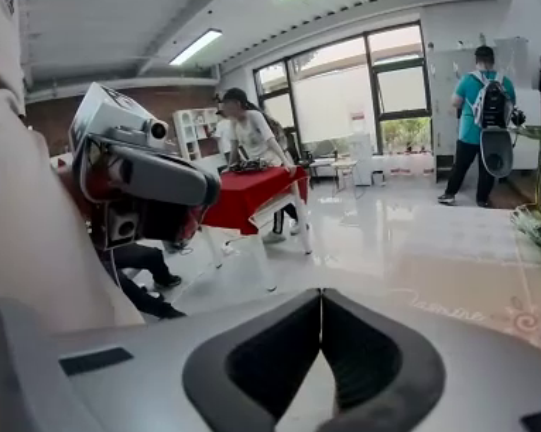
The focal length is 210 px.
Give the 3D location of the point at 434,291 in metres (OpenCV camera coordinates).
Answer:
(0.288, 0.150, 0.309)

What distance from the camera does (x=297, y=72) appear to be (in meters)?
3.726

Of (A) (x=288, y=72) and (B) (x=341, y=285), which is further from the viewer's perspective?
(A) (x=288, y=72)

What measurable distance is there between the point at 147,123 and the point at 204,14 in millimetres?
3432

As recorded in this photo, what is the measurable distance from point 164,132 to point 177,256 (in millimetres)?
2558

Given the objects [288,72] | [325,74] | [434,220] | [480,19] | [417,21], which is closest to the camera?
[434,220]

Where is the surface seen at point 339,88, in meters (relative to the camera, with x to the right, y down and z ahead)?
(1.179, -2.338, 3.316)

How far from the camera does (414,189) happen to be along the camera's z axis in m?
2.522

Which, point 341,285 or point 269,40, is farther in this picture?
point 269,40

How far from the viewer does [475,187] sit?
1.966 meters

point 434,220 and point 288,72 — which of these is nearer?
point 434,220

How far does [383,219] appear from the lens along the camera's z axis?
2102mm

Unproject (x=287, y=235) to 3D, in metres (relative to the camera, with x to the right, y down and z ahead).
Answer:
(0.180, 0.210, 2.353)

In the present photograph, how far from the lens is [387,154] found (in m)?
3.034

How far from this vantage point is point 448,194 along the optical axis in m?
1.849

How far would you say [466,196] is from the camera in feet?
6.147

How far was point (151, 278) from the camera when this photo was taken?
217.5cm

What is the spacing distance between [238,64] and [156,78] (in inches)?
68.87

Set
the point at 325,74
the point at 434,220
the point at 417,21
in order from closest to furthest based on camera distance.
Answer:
1. the point at 434,220
2. the point at 417,21
3. the point at 325,74

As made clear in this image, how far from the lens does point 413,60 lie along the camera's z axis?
2.302 meters

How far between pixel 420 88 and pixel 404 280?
3633 mm

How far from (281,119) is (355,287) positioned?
159.09 inches

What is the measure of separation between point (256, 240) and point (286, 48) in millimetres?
3882
